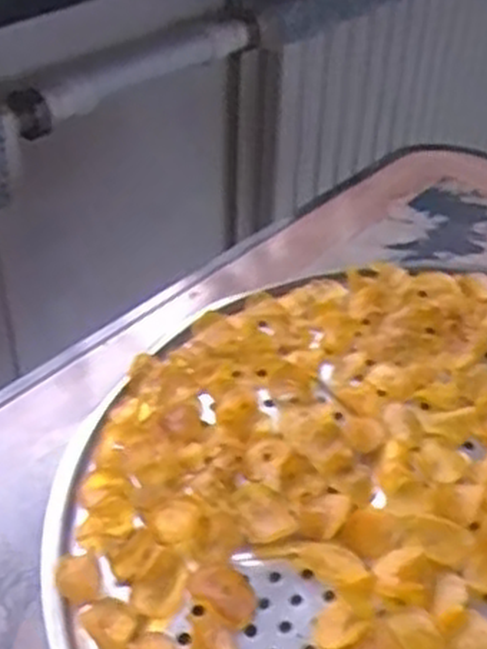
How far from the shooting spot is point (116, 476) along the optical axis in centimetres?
51.5

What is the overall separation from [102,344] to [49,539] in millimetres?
172

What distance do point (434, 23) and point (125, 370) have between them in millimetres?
1176

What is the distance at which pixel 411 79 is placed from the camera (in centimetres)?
157.9

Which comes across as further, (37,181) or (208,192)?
(208,192)

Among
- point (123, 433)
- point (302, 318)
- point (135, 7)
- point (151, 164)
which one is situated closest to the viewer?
point (123, 433)

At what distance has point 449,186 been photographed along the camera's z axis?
2.630ft

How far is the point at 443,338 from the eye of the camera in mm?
623

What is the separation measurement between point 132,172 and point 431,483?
0.84 metres

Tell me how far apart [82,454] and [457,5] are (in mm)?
1303

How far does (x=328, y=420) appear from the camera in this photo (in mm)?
548

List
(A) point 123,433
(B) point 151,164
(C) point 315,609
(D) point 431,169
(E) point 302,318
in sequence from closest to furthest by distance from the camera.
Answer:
(C) point 315,609 → (A) point 123,433 → (E) point 302,318 → (D) point 431,169 → (B) point 151,164

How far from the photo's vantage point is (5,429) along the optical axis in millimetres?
558

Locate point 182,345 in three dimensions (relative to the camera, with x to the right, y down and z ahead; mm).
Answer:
(-44, 16, 615)

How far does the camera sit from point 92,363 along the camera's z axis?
1.946 ft

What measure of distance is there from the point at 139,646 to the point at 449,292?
0.36 m

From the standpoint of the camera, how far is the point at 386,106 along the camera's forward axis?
1.56 m

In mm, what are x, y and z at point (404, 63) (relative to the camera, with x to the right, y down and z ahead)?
(284, -459, 1529)

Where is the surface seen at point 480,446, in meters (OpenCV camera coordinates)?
(0.151, 0.078, 0.543)

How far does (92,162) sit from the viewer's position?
1.14 meters

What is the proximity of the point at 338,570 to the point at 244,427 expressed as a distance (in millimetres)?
113

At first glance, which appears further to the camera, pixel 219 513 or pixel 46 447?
pixel 46 447

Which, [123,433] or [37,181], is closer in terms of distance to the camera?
[123,433]
